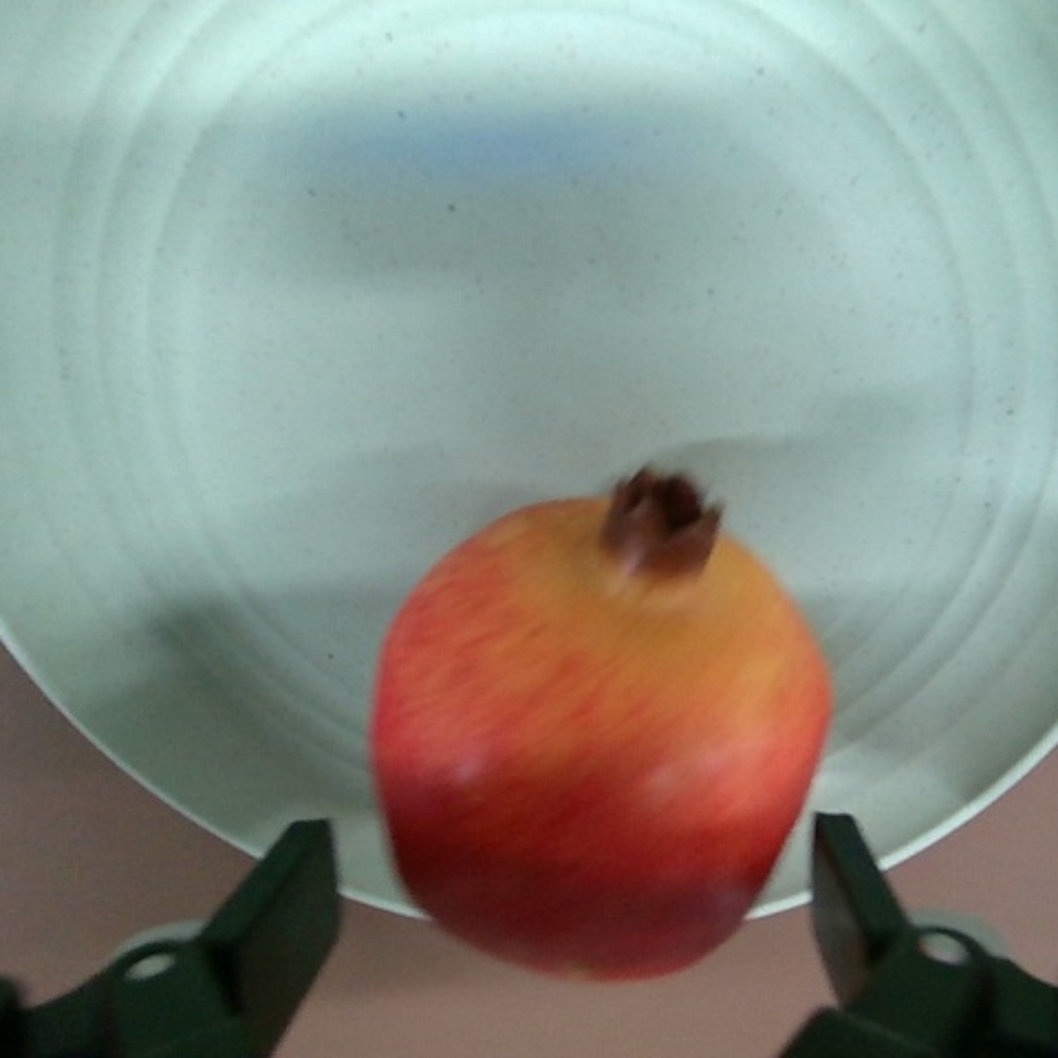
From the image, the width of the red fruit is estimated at 7.9cm.
